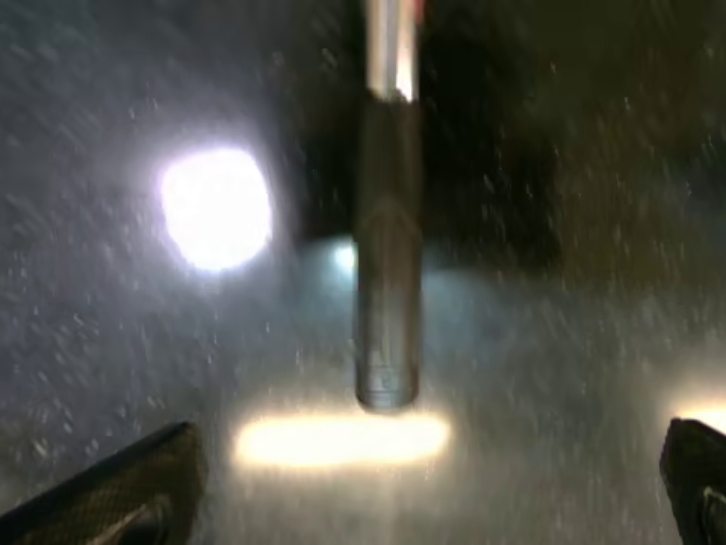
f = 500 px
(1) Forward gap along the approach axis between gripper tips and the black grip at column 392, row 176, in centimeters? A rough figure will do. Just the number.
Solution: 3
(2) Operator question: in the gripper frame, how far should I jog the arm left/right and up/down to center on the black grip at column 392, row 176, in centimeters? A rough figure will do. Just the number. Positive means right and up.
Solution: -1, 4
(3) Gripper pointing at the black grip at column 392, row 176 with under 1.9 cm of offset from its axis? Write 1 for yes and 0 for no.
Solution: 0
